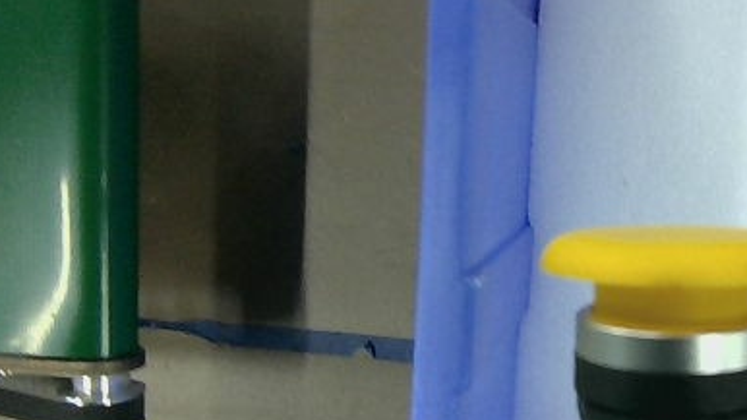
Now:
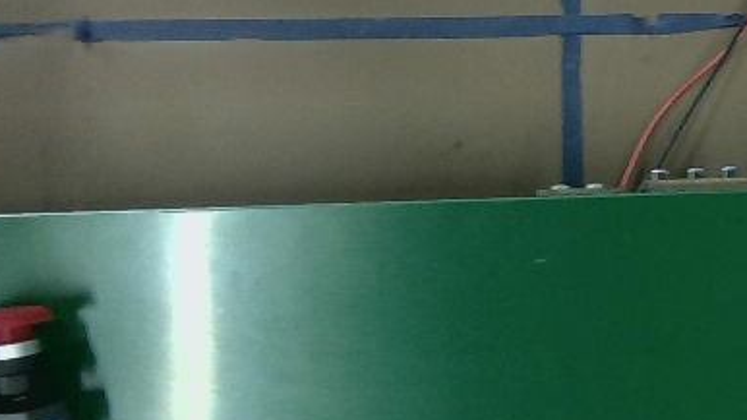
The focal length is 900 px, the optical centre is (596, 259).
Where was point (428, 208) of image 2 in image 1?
out of view
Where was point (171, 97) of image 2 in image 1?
out of view
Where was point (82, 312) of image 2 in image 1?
out of view
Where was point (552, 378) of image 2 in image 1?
out of view
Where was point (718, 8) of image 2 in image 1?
out of view
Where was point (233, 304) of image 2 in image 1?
out of view
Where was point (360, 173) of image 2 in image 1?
out of view
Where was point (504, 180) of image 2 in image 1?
out of view
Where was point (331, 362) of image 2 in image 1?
out of view
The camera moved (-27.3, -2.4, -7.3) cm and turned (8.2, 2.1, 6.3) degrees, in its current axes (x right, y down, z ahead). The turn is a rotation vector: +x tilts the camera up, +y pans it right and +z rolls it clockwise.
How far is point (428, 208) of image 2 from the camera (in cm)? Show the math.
Same point in image 1: out of view, so can't triangulate
Depth ≈ 36.0 cm
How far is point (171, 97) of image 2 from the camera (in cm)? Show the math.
Same point in image 1: out of view, so can't triangulate
Depth ≈ 43.3 cm
